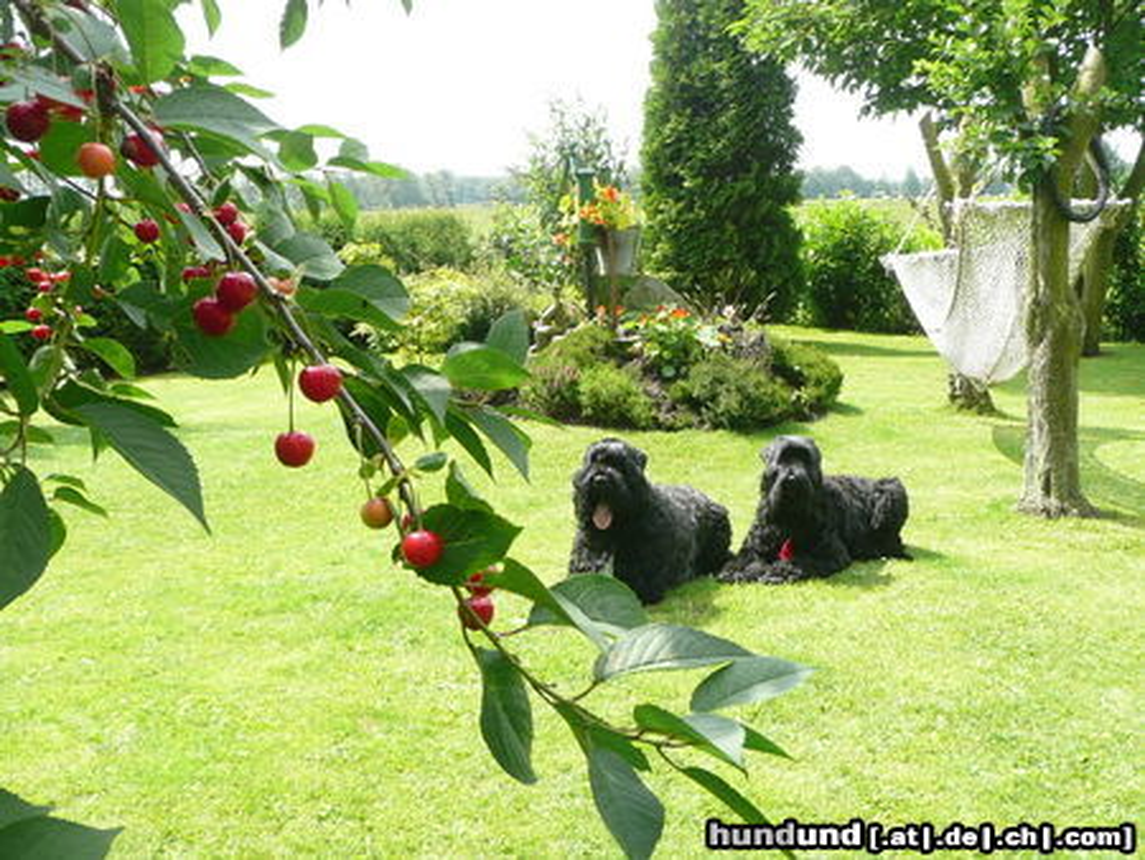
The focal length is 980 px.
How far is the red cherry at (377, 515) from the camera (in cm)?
60.4
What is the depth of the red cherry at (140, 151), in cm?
60.1
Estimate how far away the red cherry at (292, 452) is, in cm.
67.9
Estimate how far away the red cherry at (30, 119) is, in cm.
56.4
